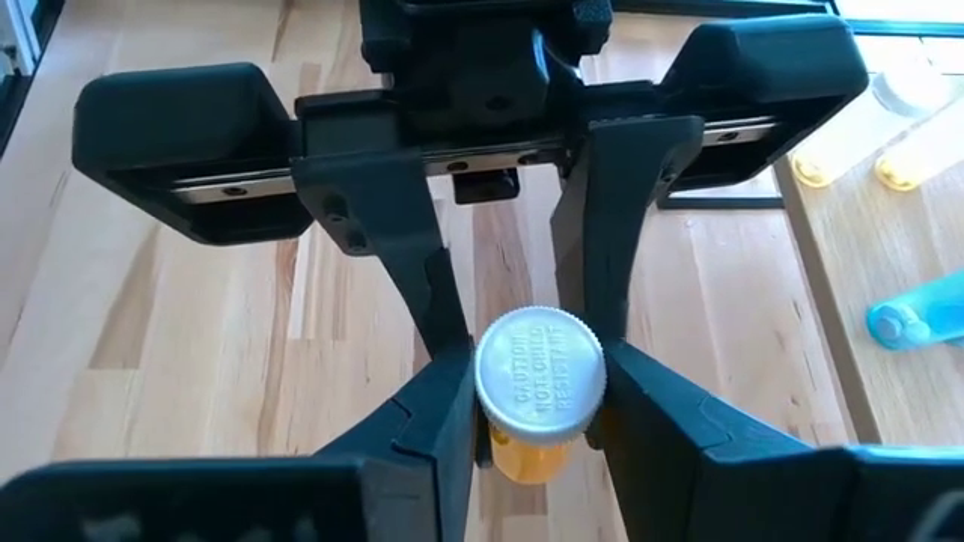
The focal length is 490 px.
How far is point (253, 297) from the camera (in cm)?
34.4
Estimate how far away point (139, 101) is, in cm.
10.4
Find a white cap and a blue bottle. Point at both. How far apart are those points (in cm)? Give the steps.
White cap: pixel (539, 362), depth ≈ 9.2 cm
Blue bottle: pixel (915, 321), depth ≈ 20.1 cm
Difference across the image ≈ 16.8 cm
Depth difference = 20.1 − 9.2 = 10.9 cm
Straight-line distance = √(difference across the image² + depth difference²) = √(16.8² + 10.9²) = 20.0 cm
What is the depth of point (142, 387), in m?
0.32
